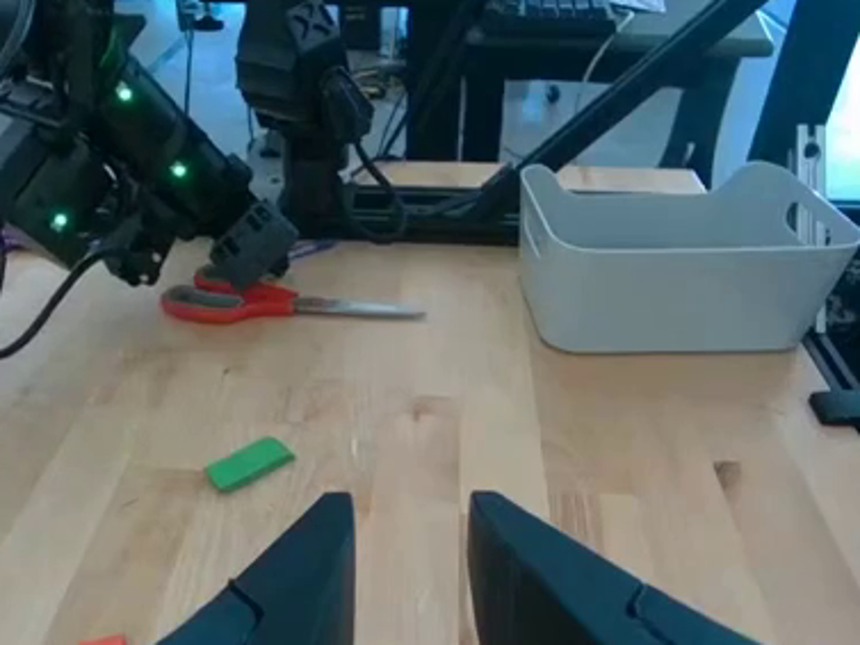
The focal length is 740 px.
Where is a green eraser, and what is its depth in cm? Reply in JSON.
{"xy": [261, 454], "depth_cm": 42.0}
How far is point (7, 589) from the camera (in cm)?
35.8
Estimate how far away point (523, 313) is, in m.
0.538
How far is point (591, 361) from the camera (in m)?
0.491
